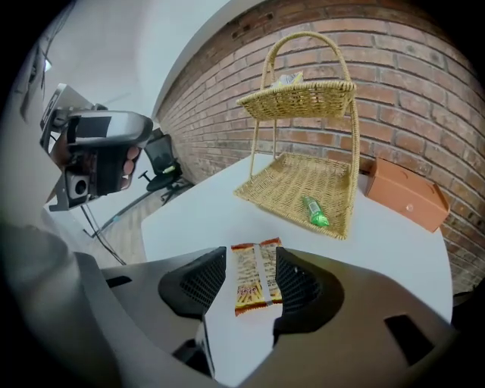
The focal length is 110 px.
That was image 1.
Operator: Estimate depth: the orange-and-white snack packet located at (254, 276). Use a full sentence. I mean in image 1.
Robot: Looking through the camera, the orange-and-white snack packet located at (254, 276) is about 0.126 m away.
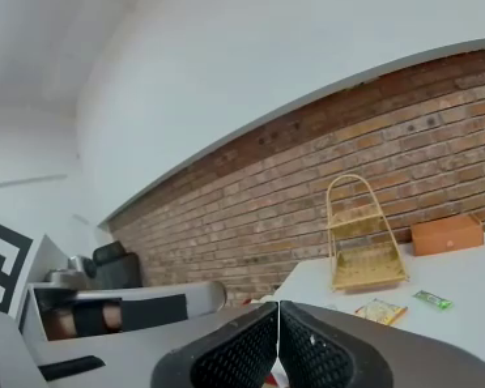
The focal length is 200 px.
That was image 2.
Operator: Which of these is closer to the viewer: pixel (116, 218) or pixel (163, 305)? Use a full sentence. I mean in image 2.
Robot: Pixel (116, 218) and pixel (163, 305) differ in depth, and the closer of them is pixel (163, 305).
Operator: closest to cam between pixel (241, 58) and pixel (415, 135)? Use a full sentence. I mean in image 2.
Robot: The nearer to the camera, of pixel (241, 58) and pixel (415, 135), is pixel (415, 135).
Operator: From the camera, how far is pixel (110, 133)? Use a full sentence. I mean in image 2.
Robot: The range from the camera to pixel (110, 133) is 1.602 m.
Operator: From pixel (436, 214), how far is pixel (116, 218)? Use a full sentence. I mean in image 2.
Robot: In the real scene, pixel (436, 214) and pixel (116, 218) are separated by 2.686 m, point to point.
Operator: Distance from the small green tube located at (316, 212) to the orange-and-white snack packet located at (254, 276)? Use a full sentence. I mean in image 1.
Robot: The orange-and-white snack packet located at (254, 276) and the small green tube located at (316, 212) sit about 0.126 m from each other.
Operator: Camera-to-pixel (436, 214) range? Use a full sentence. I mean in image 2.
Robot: Seen from the camera, pixel (436, 214) lies at a depth of 0.538 m.
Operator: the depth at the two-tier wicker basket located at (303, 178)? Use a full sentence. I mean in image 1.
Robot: From where the picture was taken, the two-tier wicker basket located at (303, 178) is about 0.302 m away.
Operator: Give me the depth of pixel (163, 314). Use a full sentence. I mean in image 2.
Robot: The camera's distance to pixel (163, 314) comes out to 0.104 m.
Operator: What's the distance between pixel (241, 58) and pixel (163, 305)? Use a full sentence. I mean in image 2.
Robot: The distance of pixel (241, 58) from pixel (163, 305) is about 0.969 m.
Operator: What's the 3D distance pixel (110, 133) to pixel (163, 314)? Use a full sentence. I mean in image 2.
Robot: Pixel (110, 133) and pixel (163, 314) are 1.958 m apart.
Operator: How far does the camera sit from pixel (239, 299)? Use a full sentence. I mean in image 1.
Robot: In camera coordinates, pixel (239, 299) has a depth of 0.113 m.
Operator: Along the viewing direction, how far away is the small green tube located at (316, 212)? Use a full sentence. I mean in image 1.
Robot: The small green tube located at (316, 212) lies at roughly 0.157 m from the camera.
